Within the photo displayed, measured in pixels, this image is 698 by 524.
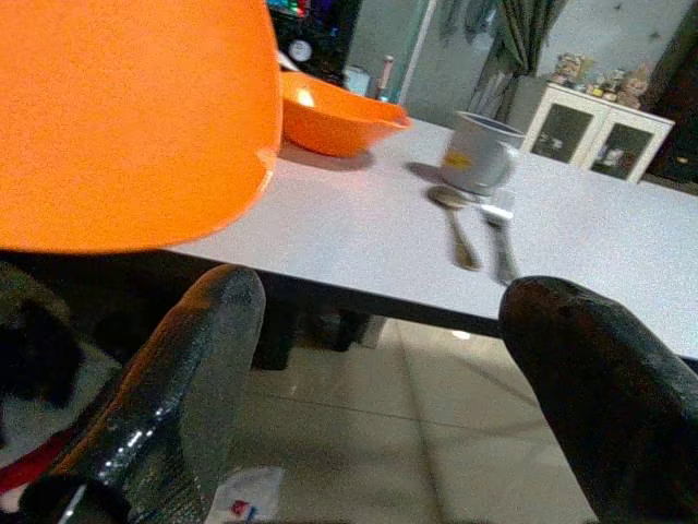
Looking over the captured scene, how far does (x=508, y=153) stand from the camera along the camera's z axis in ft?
1.57

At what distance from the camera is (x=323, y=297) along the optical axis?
0.26 m

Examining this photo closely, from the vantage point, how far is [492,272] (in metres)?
0.34

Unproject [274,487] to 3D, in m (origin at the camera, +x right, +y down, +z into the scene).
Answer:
(-0.147, 0.437, 0.837)

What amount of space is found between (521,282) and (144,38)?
0.21 metres

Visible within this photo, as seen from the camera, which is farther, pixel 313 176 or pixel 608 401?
pixel 313 176

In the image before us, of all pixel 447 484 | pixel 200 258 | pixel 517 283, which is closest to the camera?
pixel 517 283

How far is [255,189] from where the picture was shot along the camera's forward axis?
7.92 inches

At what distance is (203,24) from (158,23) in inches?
0.87

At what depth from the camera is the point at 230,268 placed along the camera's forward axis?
0.09 meters

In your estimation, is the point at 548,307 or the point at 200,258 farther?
the point at 200,258

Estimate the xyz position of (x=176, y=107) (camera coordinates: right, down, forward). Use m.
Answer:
(-0.085, -0.073, 0.212)

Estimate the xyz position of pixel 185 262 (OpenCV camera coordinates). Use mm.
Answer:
(-89, 3, 238)

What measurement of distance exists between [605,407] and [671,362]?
1.2 cm

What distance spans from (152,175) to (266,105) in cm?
7.6

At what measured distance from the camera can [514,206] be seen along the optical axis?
1.674ft

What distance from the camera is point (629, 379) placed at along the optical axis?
0.06 meters

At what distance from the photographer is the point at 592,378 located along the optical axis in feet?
0.23

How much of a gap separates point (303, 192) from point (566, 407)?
31.2 centimetres

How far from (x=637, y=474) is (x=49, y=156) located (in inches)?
7.99

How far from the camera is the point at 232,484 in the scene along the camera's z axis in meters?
0.81

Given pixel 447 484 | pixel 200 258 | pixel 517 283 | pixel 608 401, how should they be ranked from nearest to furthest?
pixel 608 401 < pixel 517 283 < pixel 200 258 < pixel 447 484

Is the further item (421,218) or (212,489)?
(421,218)
